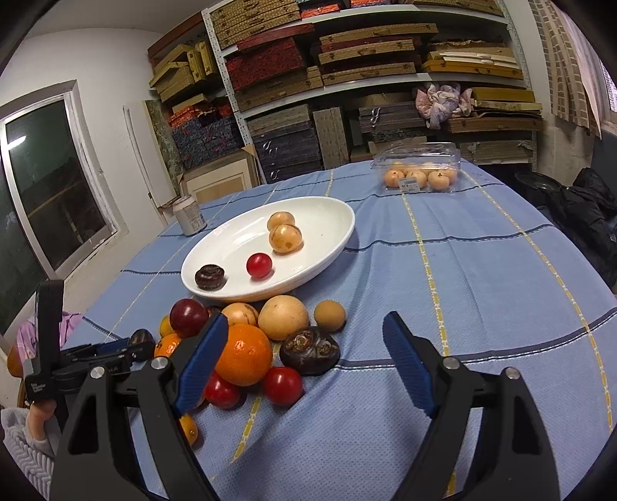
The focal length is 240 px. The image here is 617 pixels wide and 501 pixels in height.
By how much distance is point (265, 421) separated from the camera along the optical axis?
14.5 cm

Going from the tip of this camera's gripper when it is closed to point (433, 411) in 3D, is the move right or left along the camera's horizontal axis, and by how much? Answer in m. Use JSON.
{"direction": "right", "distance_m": 0.039}

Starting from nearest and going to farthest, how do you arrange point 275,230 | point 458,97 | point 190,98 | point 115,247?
point 275,230
point 458,97
point 115,247
point 190,98

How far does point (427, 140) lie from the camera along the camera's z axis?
1115 millimetres

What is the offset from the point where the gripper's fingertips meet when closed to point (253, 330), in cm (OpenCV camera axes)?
(-3.8, 2.0, 3.4)

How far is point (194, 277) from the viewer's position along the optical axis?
0.990 ft

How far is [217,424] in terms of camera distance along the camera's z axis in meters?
0.147

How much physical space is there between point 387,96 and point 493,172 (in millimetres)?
772

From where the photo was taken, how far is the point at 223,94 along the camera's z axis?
1.576m

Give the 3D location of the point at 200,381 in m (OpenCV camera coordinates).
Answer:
(-0.040, 0.049, 0.075)

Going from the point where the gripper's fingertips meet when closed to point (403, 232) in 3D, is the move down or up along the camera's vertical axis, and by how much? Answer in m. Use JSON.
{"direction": "up", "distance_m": 0.064}

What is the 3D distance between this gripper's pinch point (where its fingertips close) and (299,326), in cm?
7.7

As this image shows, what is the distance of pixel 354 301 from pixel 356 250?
0.090m

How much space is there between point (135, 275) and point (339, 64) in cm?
136.0

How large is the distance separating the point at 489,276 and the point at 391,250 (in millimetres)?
125

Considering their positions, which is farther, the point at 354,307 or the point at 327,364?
the point at 354,307

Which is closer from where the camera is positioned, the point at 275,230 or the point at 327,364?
the point at 327,364

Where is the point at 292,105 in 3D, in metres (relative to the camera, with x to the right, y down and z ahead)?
(-0.073, -0.887, 1.214)

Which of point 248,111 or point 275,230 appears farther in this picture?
point 248,111

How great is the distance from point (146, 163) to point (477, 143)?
2.064m

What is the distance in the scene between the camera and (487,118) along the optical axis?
0.822 meters

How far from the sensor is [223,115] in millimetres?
1408

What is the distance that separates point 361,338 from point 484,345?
109 millimetres

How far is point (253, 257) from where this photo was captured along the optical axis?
0.281 metres

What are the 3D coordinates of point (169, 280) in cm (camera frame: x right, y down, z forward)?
(-24.0, 4.8, 37.2)

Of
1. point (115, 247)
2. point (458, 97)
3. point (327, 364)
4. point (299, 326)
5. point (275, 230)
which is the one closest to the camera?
point (327, 364)

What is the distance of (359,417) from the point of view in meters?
0.131
